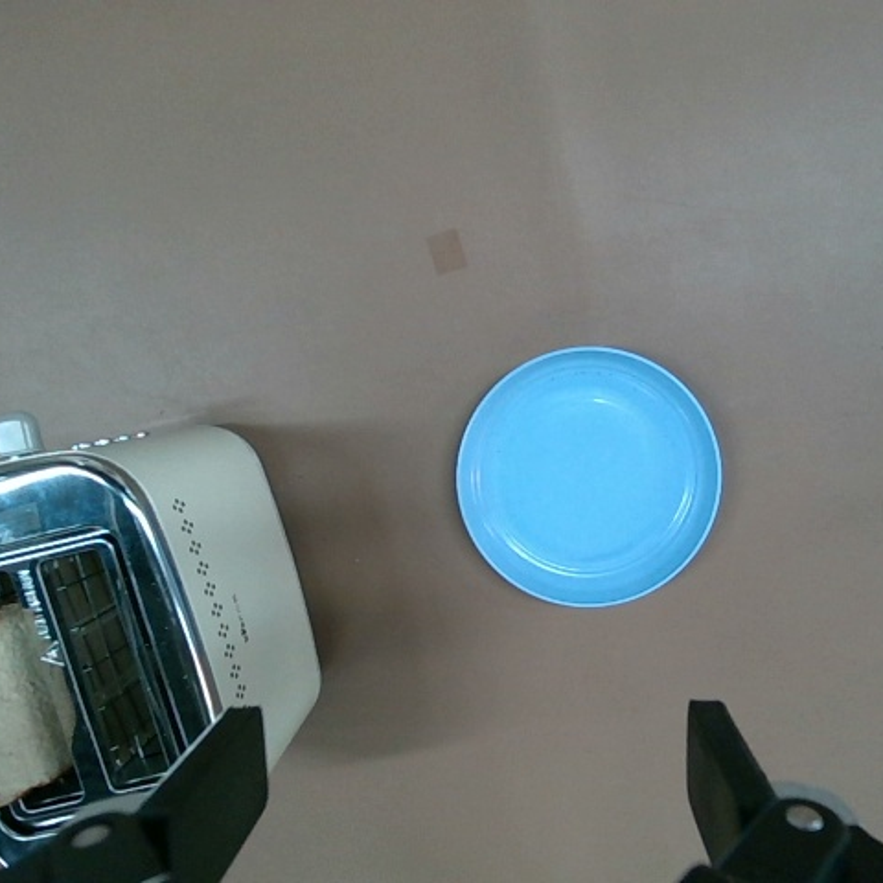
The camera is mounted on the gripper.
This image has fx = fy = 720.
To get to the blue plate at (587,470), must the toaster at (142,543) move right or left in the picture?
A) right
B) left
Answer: A
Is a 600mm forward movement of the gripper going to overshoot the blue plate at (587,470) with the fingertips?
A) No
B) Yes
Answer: B
